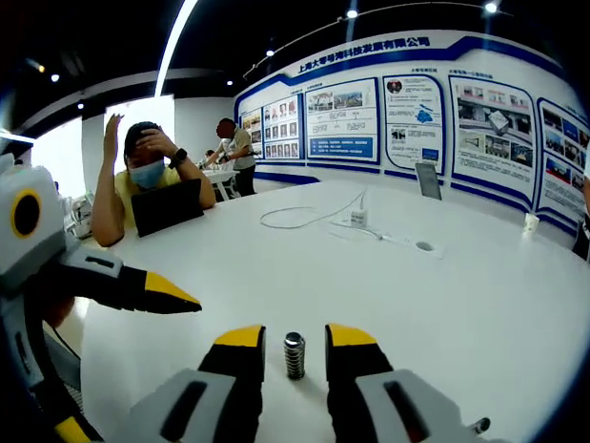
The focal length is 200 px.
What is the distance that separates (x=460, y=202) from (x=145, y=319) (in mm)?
2243

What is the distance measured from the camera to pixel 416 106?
1528 mm

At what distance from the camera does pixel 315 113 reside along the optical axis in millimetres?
2572

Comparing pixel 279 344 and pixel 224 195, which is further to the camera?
pixel 224 195

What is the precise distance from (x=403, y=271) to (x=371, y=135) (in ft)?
7.206

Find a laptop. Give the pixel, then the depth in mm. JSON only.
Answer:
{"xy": [163, 200], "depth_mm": 485}

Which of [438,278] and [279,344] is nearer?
[279,344]

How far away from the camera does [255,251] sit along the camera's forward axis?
0.366 m

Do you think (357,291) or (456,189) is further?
(456,189)

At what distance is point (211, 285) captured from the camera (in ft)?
0.869

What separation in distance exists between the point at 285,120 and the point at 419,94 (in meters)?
2.205

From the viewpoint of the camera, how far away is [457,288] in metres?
0.219

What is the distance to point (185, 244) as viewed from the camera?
1.314 feet

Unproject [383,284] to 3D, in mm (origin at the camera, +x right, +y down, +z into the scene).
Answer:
(127, 89, 256)

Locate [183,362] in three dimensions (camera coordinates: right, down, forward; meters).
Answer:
(-0.112, 0.138, 0.139)

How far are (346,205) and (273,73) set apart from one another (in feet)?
11.646

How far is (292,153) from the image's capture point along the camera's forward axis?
125.51 inches

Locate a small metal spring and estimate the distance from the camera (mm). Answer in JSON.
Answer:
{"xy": [295, 354], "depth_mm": 120}

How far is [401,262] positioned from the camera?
30.9 centimetres
